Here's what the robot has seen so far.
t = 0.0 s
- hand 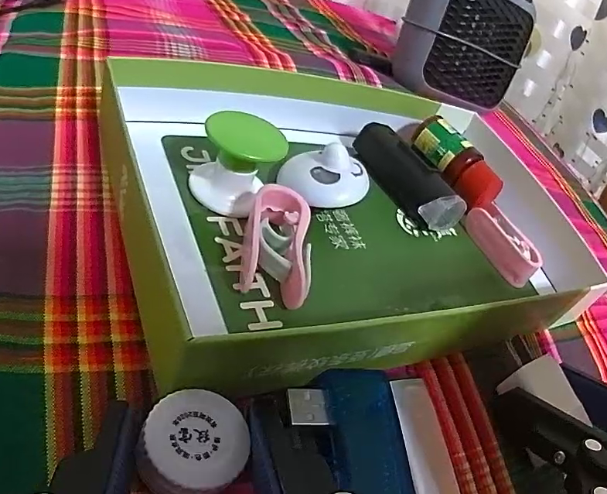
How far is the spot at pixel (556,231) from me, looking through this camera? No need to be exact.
10 in
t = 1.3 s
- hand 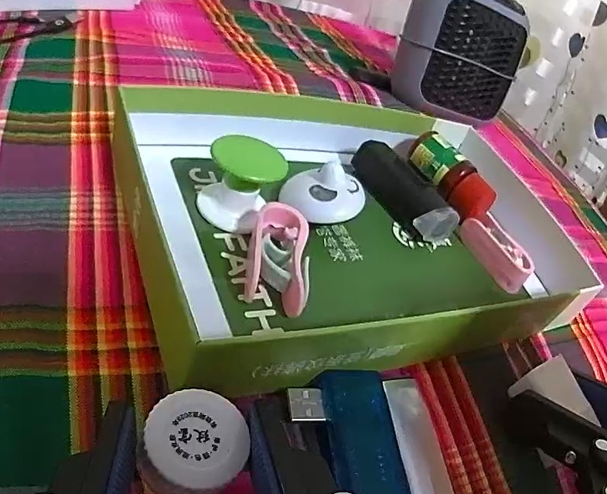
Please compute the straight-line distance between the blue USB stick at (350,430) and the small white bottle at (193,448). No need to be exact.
2 in
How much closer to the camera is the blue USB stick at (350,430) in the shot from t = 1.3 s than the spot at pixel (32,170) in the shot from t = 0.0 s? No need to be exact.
1 in
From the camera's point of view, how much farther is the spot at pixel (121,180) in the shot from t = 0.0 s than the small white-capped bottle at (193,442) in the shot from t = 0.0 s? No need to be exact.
2 in
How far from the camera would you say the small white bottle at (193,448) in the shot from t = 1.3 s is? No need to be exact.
4 in
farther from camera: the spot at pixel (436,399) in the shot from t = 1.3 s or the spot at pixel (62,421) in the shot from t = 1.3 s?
the spot at pixel (436,399) in the shot from t = 1.3 s
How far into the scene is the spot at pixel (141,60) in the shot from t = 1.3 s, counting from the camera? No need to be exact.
12 in
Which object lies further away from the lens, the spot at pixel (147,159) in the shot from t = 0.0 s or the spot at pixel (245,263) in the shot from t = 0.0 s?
the spot at pixel (147,159) in the shot from t = 0.0 s
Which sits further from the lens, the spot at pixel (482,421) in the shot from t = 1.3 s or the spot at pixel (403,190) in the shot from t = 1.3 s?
the spot at pixel (403,190) in the shot from t = 1.3 s
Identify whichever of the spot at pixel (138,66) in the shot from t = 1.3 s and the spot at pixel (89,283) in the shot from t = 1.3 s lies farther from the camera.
the spot at pixel (138,66) in the shot from t = 1.3 s
